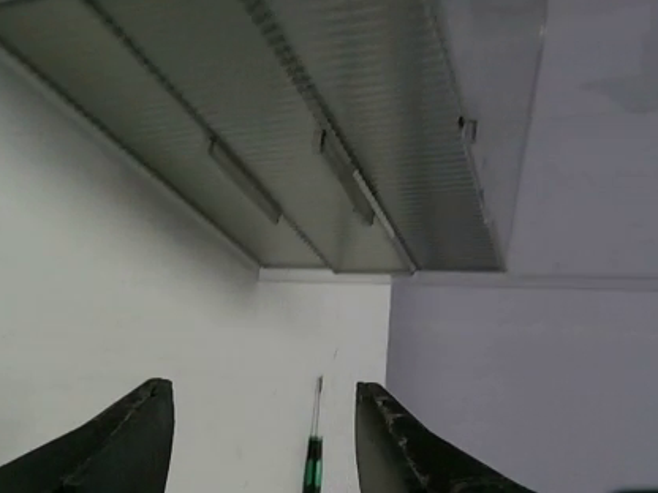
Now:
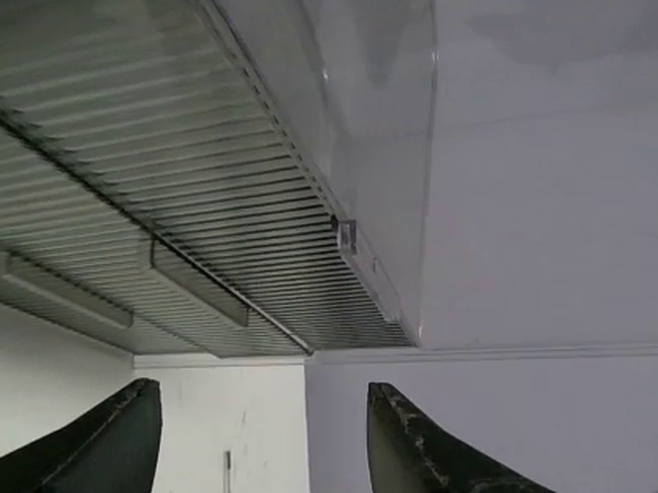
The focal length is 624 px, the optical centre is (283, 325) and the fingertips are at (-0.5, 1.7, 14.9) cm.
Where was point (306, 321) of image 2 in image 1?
[418, 235]
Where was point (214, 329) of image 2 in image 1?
[340, 237]
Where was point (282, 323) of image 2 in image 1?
[398, 235]
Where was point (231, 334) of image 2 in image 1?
[352, 244]
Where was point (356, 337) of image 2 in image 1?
[455, 256]
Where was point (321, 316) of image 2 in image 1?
[432, 231]
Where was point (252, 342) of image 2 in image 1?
[367, 255]
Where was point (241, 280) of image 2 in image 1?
[378, 184]
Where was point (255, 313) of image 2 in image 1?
[378, 223]
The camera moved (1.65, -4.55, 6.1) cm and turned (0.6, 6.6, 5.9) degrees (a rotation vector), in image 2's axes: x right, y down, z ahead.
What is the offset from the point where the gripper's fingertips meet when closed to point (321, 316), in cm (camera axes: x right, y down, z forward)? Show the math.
Match in image 1: (432, 231)
Lens distortion: small
Corrected for the turn = (432, 231) rotated by (-0.6, -6.6, -5.9) degrees = (348, 229)
Parallax in y = 229 - 316 = -87 px
Pixels from centre = 229 - 325 = -96 px
Depth = (focal length * move down - pixels from centre * move ahead) / parallax = (624 * (-4.55) - (-96) * 6.1) / (-87) = (-2839.2 - (-585.6)) / (-87) = -2253.6 / (-87) = 25.9 cm
Right of the camera = (x - centre x) * depth / focal length = (321 - 283) * 25.9 / 624 = 1.6 cm
Down from the camera = (y - centre y) * depth / focal length = (316 - 325) * 25.9 / 624 = -0.4 cm
From the fingertips = (right, down, depth) - fingertips = (1.6, -0.4, 25.9) - (-0.5, 1.7, 14.9) = (2.1, -2.1, 11.0) cm
Between the fingers? no
